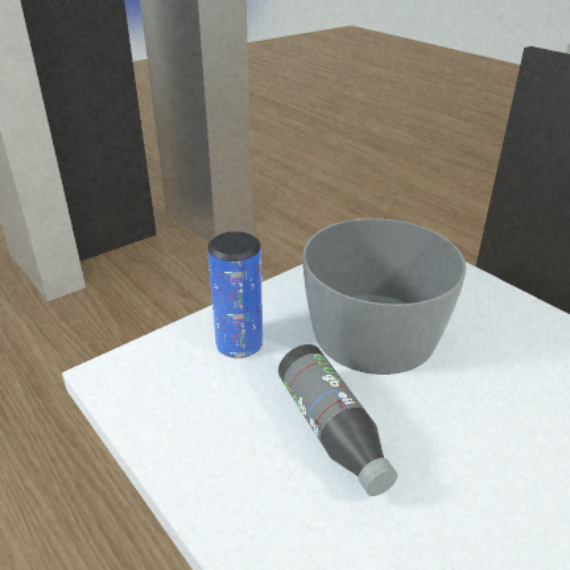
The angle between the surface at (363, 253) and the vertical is 8°.
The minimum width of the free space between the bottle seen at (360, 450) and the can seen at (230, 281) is 5.5 centimeters.
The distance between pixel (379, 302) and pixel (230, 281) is 22.2 centimeters.
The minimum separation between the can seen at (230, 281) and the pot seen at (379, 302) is 4.5 centimeters.
